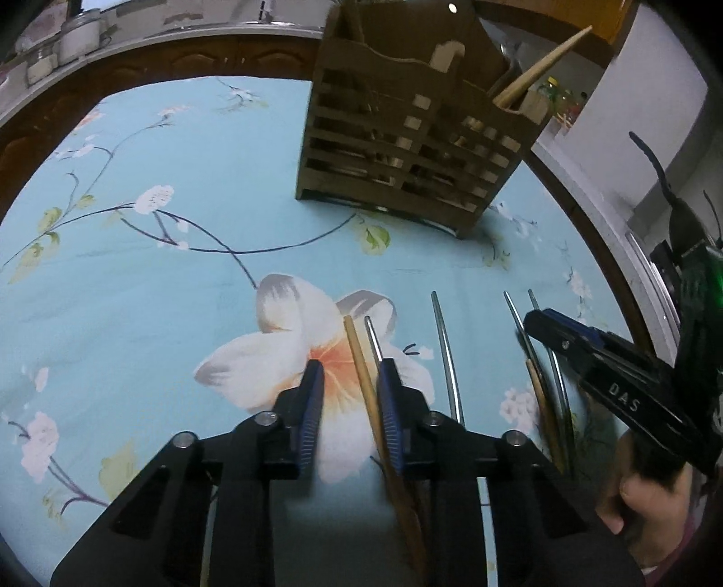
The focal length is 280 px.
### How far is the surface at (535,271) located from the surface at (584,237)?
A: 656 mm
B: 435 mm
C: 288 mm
C: 288 mm

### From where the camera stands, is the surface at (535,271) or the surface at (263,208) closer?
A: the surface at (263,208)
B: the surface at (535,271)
A: the surface at (263,208)

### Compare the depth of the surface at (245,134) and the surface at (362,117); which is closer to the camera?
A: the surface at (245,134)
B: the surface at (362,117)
B: the surface at (362,117)

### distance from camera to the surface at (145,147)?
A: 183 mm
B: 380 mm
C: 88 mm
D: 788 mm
A: 183 mm

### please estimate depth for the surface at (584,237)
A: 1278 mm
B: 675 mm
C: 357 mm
C: 357 mm

